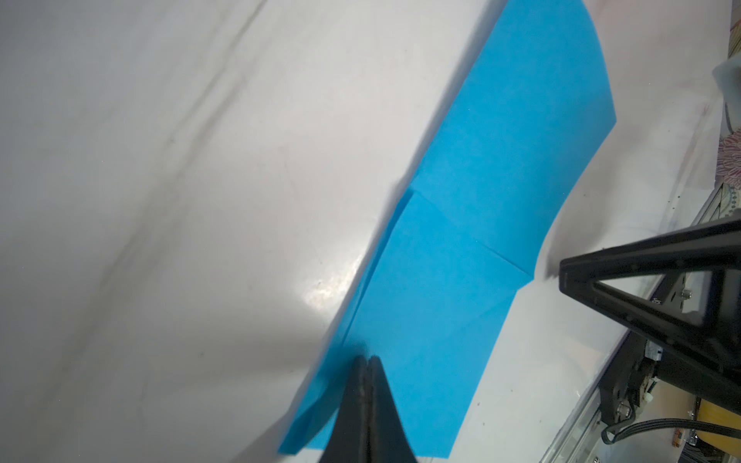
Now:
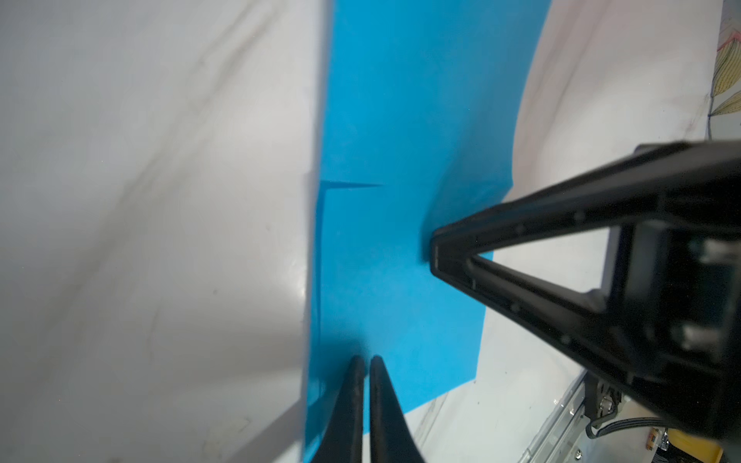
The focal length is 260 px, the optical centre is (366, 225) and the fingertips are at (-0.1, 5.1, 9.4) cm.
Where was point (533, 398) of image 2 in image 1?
[546, 409]
